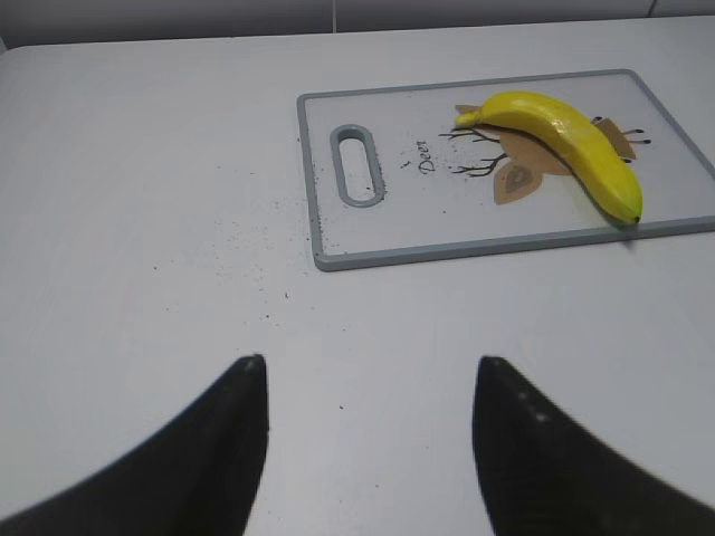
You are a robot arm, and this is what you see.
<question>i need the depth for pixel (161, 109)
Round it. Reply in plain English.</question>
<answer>Depth: 55 centimetres.</answer>
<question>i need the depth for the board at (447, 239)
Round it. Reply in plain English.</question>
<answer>Depth: 44 centimetres.</answer>
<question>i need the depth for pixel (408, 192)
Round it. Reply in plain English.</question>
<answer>Depth: 47 centimetres.</answer>
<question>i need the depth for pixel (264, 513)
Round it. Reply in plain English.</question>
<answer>Depth: 32 centimetres.</answer>
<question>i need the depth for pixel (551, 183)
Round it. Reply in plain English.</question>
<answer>Depth: 48 centimetres.</answer>
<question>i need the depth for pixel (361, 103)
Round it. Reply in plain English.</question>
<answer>Depth: 55 centimetres.</answer>
